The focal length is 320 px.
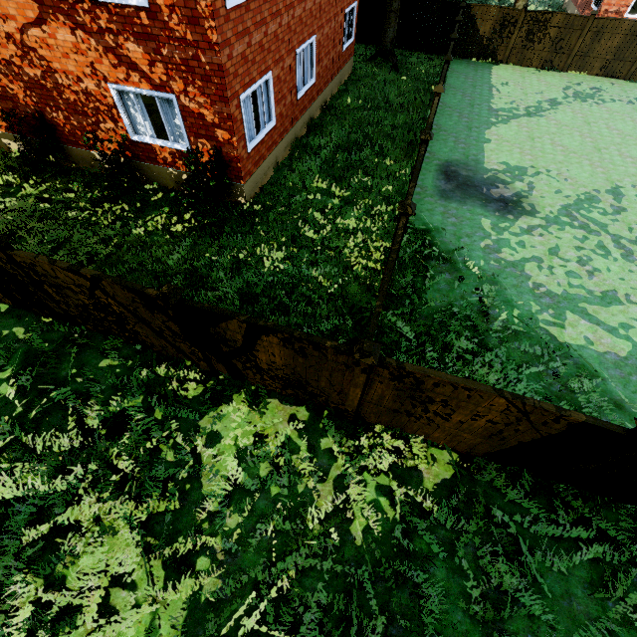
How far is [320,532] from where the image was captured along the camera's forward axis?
506cm

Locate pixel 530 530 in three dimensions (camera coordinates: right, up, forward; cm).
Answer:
(344, -344, 518)

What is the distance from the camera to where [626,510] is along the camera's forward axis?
208 inches

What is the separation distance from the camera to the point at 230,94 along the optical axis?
765 centimetres

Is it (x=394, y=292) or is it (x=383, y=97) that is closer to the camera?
(x=394, y=292)

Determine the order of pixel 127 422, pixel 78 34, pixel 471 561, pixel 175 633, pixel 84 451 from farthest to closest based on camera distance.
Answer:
pixel 78 34 > pixel 127 422 > pixel 84 451 > pixel 471 561 > pixel 175 633

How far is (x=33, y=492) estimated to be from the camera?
517cm

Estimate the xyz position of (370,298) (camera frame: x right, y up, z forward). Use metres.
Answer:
(1.28, 0.50, 7.79)

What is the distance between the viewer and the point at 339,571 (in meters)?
4.66

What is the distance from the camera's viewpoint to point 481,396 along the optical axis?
4184 millimetres

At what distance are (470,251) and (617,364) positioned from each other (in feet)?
14.0

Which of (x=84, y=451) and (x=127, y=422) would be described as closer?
(x=84, y=451)

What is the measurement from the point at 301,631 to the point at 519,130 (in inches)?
705

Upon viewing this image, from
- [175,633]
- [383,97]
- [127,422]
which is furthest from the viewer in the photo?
[383,97]

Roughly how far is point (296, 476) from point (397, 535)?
1.85 meters

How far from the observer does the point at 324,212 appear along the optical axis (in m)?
9.98

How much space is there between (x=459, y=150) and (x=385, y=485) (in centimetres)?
1264

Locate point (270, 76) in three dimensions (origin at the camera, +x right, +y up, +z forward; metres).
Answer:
(-1.39, 6.98, 9.17)

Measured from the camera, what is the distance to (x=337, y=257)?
849cm

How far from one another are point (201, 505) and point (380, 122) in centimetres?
1439

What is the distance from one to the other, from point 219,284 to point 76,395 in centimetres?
373

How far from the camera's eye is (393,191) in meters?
10.4

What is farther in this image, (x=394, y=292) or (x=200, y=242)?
(x=200, y=242)
